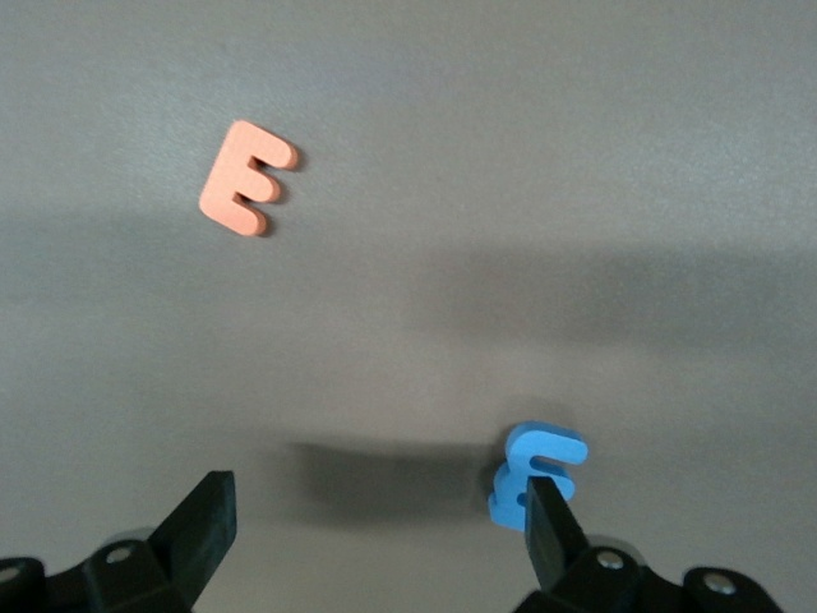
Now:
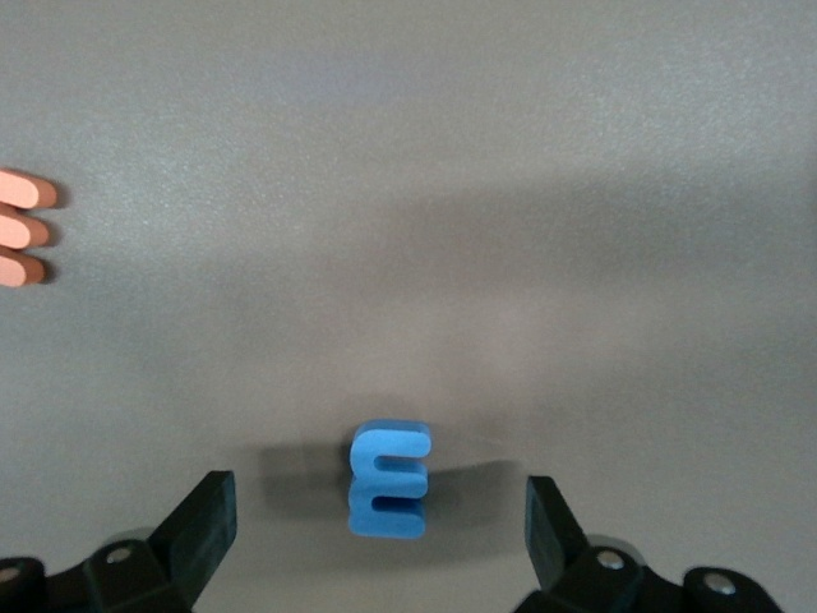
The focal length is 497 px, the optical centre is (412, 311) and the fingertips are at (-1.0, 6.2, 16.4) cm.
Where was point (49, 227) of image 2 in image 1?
[281, 187]
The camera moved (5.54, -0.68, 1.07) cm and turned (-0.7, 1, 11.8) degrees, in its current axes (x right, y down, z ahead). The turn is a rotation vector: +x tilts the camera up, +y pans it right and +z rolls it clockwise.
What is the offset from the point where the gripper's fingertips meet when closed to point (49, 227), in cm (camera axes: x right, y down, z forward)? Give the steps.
In image 1: (281, 187)
Lens distortion: small
With the camera's turn undone = (281, 187) rotated by (0.7, -1, -11.8) degrees = (248, 210)
Shift in x = 248 - 49 = 199 px
Pixels from centre = 248 - 412 = -164 px
Depth = (focal length · move right - pixels from centre · move ahead) / shift = (497 · 5.54 - (-164) · 1.07) / 199 = (2753.38 - (-175.48)) / 199 = 2928.86 / 199 = 14.7 cm
Right of the camera ≈ -10.9 cm
Down from the camera ≈ -2.5 cm
From the fingertips = (right, down, depth) - fingertips = (-10.9, -2.5, 14.7) - (-1.0, 6.2, 16.4) = (-9.9, -8.7, -1.7) cm
Between the fingers? no
